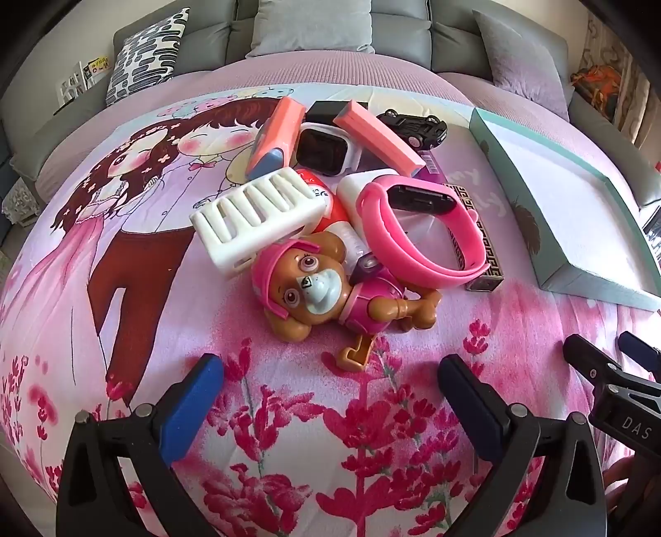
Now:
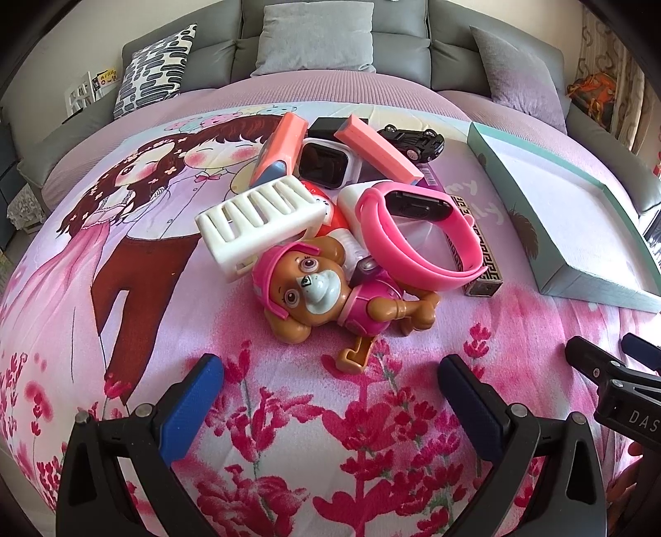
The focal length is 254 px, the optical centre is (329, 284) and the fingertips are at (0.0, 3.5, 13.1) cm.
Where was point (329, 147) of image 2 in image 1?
[328, 133]
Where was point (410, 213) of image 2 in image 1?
[413, 207]
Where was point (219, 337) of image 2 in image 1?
[218, 335]
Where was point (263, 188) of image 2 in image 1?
[260, 183]
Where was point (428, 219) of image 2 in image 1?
[430, 213]
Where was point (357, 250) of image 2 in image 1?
[358, 245]
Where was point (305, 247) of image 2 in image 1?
[305, 245]
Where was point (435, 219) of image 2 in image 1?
[437, 213]
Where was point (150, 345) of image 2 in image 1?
[150, 344]
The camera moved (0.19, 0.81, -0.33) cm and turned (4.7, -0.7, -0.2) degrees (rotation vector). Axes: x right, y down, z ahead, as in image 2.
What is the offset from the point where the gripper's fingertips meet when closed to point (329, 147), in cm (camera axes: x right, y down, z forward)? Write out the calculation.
Same point in image 1: (328, 133)
Lens distortion: too large to triangulate
Depth ≈ 16.2 cm
Right of the camera ≈ 0.0 cm
Down from the camera ≈ -9.7 cm
From the fingertips = (right, down, depth) − fingertips = (0.0, -9.7, 16.2) − (0.0, 3.5, 13.1) = (0.0, -13.2, 3.1) cm
Between the fingers? no
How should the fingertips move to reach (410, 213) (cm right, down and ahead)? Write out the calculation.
Same point in image 1: (413, 207)
Lens distortion: small
With the camera's turn undone = (413, 207) rotated by (-4.7, 0.7, 0.2) degrees = (415, 229)
Shift in y = 229 − 213 = 16 px
Pixels from centre = 229 − 284 = -55 px
Depth = (focal length × move down − pixels from centre × move ahead) / shift = (254 × 0.81 − (-55) × (-0.33)) / 16 = (205.74 − 18.15) / 16 = 187.59 / 16 = 11.7 cm
Right of the camera ≈ 4.0 cm
Down from the camera ≈ -3.5 cm
From the fingertips = (right, down, depth) − fingertips = (4.0, -3.5, 11.7) − (0.0, 3.5, 13.1) = (4.0, -7.0, -1.4) cm
Between the fingers? no
